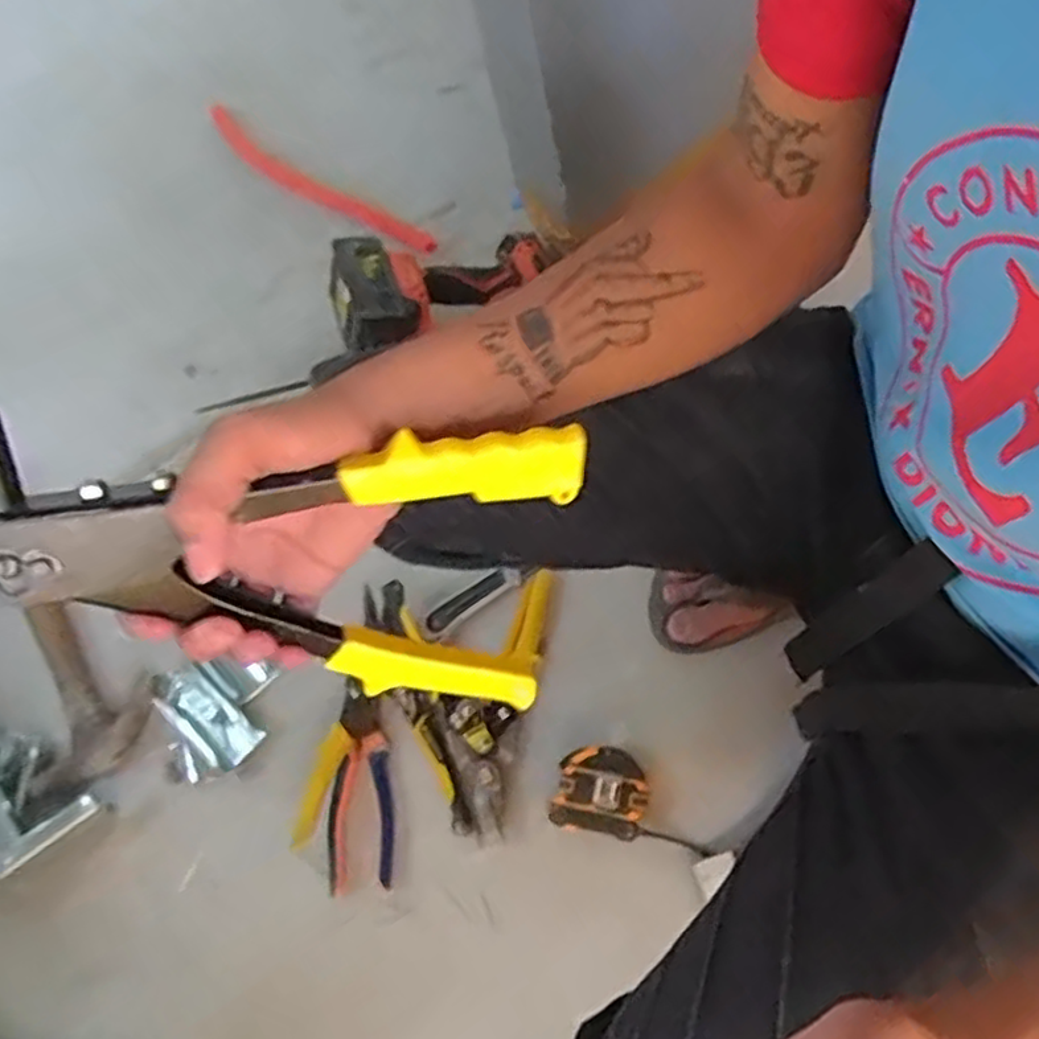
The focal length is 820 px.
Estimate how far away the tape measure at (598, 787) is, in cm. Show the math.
Endpoints: (548, 801), (649, 800)
Real size ≈ 8.6 cm
Apparent size = √((649 − 548)² + (801 − 800)²) = 101 px
Distance from the camera = focal length × real size ÷ apparent size = 820 × 8.6 ÷ 101 = 69.8 cm
